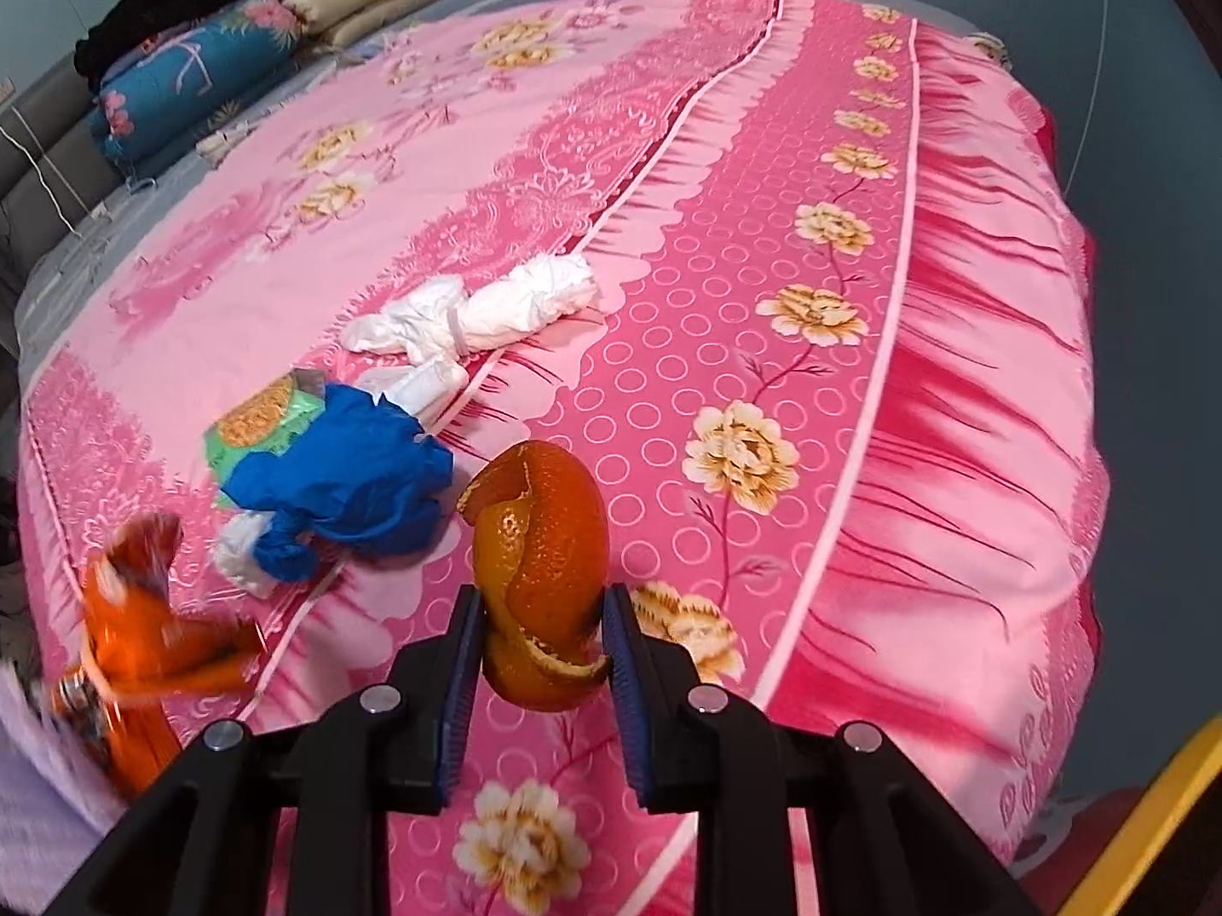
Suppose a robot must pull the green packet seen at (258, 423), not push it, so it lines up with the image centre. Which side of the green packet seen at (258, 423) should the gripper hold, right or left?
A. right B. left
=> A. right
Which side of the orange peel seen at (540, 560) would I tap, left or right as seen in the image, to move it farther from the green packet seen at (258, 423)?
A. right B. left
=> B. left
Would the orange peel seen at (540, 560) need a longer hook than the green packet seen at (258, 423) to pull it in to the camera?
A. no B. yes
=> A. no
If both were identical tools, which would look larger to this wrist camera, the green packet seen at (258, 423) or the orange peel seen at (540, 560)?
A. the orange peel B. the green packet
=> A. the orange peel
